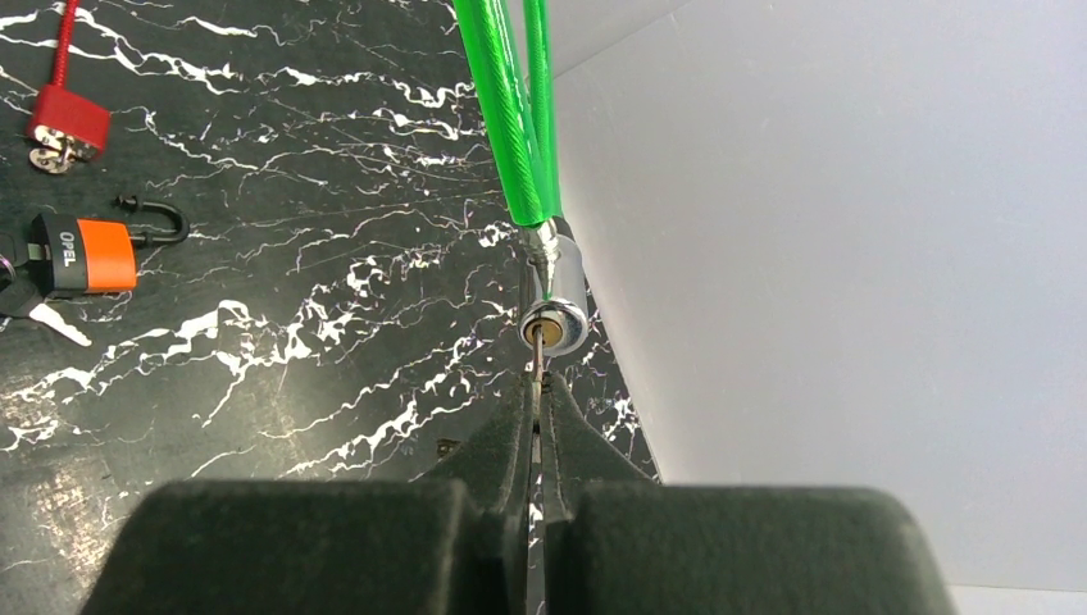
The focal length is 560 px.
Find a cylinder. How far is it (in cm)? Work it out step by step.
Pixel: (556, 313)
Edge pixels: (521, 296), (585, 291)
Size in the image = sqrt((585 - 521)**2 + (296 - 291)**2) = 64 px
Actual size ~ 2.0 cm
Depth = focal length * actual size / size in the image = 560 * 2.0 / 64 = 17.5 cm
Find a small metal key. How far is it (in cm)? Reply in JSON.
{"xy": [21, 297], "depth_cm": 30.4}
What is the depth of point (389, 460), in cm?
47.0
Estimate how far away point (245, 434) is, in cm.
38.4
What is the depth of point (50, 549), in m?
0.292
